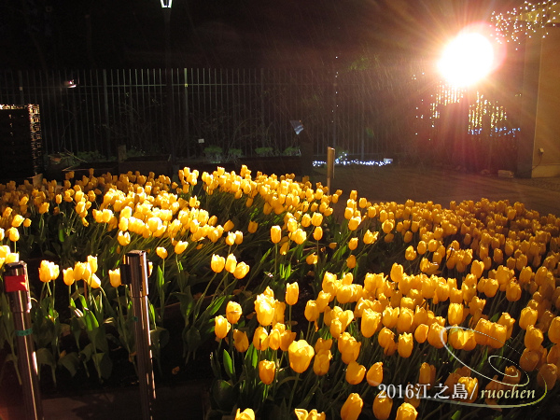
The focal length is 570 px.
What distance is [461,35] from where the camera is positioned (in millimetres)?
11805

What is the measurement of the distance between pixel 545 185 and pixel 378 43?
9.60 m

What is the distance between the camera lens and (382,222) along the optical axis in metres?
3.74

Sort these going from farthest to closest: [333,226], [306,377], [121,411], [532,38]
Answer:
[532,38] → [333,226] → [121,411] → [306,377]

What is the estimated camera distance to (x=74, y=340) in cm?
251

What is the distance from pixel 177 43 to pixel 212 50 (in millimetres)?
1225

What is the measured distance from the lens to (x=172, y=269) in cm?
297

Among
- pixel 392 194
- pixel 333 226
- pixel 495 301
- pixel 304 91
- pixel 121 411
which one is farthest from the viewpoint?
pixel 304 91

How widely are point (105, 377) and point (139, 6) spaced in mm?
19606

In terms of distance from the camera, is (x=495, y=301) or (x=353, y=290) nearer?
(x=353, y=290)

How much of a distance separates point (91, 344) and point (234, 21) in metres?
18.5

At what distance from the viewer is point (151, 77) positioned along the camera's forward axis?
57.3ft

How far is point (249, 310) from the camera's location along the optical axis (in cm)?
268

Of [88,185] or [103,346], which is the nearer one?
[103,346]

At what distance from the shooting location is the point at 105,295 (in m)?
2.53

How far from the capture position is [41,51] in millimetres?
19359

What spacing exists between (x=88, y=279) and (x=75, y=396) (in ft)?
1.47

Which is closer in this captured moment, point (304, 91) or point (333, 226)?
point (333, 226)

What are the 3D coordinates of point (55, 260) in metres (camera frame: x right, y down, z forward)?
(-1.38, 0.31, 3.49)

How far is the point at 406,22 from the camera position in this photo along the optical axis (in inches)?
687

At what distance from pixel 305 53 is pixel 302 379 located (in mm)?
17789

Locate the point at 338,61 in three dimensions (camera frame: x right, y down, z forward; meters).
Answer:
(1.82, -4.64, 17.75)

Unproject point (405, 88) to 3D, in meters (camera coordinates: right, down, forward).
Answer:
(3.23, -3.13, 14.65)
